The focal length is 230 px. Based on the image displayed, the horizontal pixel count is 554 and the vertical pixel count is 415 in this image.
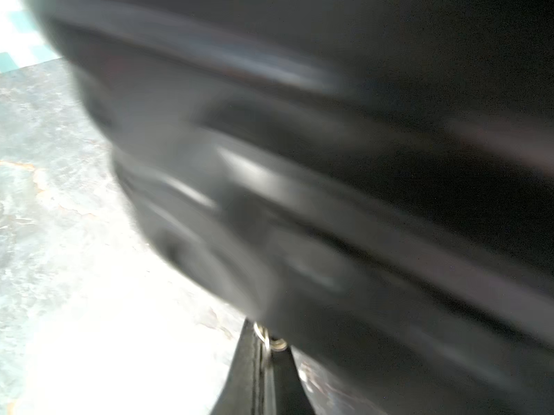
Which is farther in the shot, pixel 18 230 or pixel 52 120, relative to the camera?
pixel 52 120

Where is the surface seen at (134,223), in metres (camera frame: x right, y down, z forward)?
(-0.132, 0.013, 0.208)

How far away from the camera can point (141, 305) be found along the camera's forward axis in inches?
6.79

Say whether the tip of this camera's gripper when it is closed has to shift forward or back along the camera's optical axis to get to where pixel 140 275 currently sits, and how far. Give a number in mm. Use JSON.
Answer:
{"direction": "forward", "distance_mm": 89}

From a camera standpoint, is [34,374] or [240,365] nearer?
[240,365]

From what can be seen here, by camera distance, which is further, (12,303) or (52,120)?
(52,120)

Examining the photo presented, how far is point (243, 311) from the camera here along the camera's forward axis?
12.8 centimetres

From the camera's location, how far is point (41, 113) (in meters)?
0.294

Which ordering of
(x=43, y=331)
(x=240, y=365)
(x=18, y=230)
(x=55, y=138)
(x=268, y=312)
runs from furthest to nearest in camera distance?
(x=55, y=138) > (x=18, y=230) > (x=43, y=331) > (x=268, y=312) > (x=240, y=365)

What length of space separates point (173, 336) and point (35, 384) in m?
0.086

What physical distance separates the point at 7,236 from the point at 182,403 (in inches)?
8.30

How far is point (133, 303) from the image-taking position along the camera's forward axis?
0.172 m

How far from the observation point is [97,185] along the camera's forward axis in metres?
0.233

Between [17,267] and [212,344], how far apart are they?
17.7 centimetres

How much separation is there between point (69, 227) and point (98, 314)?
90mm

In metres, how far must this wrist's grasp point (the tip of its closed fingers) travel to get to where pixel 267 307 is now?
0.029

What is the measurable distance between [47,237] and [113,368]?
0.131 metres

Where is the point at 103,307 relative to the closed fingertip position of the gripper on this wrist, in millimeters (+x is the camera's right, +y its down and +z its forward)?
(-126, 22, 73)

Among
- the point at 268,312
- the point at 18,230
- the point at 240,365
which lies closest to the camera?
the point at 240,365

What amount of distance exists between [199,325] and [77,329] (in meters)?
0.087

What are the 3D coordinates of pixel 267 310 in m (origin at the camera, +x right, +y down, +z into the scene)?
(-0.005, 0.051, 0.125)

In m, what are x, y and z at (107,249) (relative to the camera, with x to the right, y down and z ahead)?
(-0.149, 0.034, 0.195)

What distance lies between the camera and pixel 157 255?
7.71 inches

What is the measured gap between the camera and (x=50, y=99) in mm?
315

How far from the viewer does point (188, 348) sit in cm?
15.9

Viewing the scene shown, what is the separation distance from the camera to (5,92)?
317mm

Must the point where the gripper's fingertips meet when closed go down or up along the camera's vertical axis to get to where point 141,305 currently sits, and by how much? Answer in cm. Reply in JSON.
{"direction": "down", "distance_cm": 2.1}
